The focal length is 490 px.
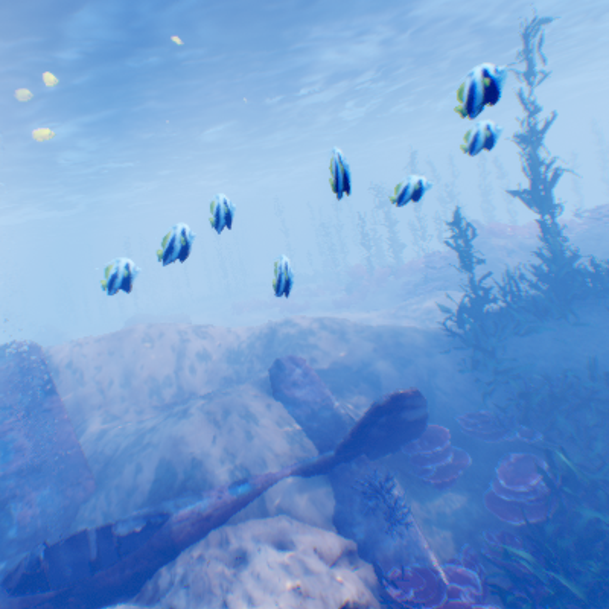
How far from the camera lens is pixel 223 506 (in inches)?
339

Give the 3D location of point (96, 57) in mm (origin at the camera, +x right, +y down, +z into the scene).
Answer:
(-7380, -8779, 15535)

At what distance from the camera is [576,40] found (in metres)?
30.5

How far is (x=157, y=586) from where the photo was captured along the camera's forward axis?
7673 mm

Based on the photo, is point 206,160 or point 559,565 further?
point 206,160

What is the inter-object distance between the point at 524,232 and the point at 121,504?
2307 centimetres

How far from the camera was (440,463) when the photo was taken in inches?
414

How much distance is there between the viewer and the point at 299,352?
13.4 meters

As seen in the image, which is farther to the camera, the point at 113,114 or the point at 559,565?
the point at 113,114

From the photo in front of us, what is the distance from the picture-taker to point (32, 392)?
11303mm

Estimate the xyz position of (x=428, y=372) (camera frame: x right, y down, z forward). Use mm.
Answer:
(2826, 1520, 12394)

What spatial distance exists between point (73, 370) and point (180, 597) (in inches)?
343

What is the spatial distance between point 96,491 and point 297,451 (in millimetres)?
4099

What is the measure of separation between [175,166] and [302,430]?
1385 inches

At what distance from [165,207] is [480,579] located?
70.8m

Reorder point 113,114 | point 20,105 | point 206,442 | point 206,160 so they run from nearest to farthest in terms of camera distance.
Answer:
point 206,442 → point 20,105 → point 113,114 → point 206,160

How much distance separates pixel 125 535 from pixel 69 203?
4502 cm

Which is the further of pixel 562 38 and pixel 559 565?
pixel 562 38

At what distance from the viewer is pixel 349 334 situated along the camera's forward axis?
45.6ft

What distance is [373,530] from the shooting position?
874 centimetres

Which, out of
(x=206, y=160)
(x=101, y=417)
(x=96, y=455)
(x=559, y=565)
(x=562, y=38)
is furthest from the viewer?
(x=206, y=160)

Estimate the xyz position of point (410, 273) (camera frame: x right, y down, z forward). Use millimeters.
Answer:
(5665, -1894, 28210)

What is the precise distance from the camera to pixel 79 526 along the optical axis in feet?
30.5
